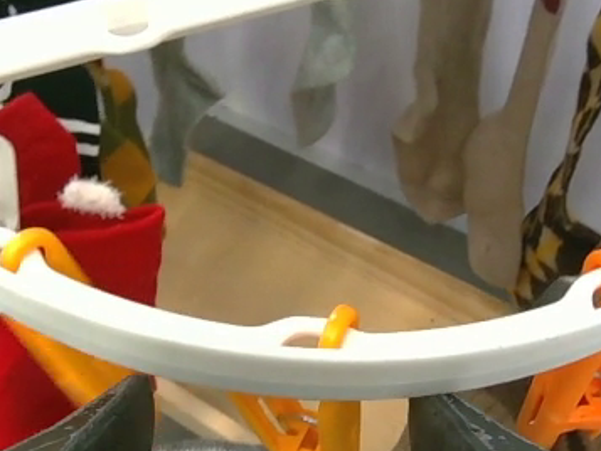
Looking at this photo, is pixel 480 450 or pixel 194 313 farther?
pixel 194 313

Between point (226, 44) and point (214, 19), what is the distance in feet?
2.029

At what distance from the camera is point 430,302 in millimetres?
630

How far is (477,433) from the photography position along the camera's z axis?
0.103 metres

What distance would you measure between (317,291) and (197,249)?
13.5 cm

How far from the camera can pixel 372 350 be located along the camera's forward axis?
0.121 meters

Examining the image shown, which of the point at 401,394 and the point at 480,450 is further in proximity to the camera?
the point at 401,394

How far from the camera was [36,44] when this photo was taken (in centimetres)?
16.5

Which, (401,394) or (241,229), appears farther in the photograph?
(241,229)

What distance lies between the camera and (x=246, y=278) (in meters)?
0.667

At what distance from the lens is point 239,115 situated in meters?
0.821

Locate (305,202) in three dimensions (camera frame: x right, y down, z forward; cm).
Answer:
(0.5, -2.4, 73.0)

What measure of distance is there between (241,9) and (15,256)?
8.9 cm

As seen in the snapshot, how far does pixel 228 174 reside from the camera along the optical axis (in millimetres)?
711

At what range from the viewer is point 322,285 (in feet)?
2.160

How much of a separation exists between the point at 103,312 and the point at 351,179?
0.642 m

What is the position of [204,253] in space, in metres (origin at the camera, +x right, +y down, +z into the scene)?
(-0.100, 0.030, 0.688)
